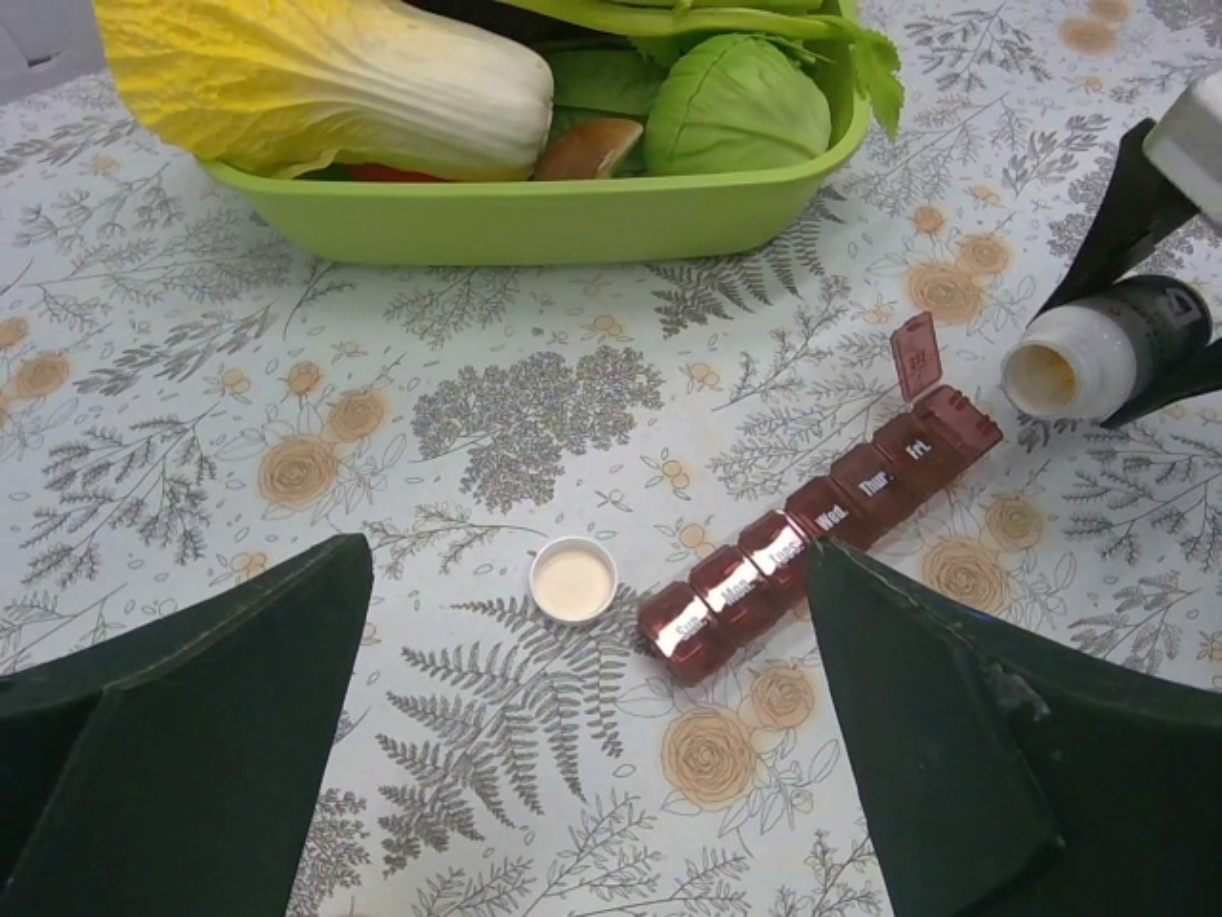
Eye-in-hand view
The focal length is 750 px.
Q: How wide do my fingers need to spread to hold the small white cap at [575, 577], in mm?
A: About 41 millimetres across.
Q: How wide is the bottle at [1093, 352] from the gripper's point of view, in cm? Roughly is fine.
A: Approximately 5 centimetres.
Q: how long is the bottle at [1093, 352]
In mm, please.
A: It measures roughly 89 millimetres.
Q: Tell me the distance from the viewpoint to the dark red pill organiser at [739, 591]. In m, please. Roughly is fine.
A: Approximately 0.32 metres.
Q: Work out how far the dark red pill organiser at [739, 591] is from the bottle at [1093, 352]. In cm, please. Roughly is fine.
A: Approximately 17 centimetres.
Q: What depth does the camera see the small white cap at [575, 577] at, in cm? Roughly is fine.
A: Depth: 35 centimetres.
